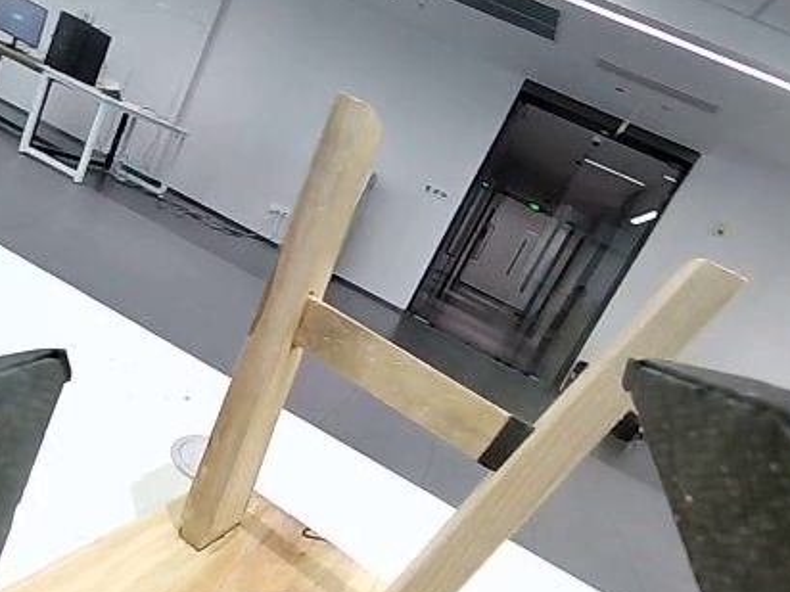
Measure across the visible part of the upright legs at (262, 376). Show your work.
Real size ≈ 20.8 cm
Opposite edges: (199, 548), (365, 103)
Apparent size = √((365 − 199)² + (548 − 103)²) = 475 px
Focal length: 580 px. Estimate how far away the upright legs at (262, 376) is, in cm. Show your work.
Distance = focal length × real size / apparent size = 580 × 20.8 / 475 = 25.4 cm
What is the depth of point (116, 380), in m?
0.402
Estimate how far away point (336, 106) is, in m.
0.253
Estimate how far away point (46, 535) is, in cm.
24.5
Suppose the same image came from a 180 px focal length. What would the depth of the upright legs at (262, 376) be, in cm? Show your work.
Distance = focal length × real size / apparent size = 180 × 20.8 / 475 = 7.9 cm
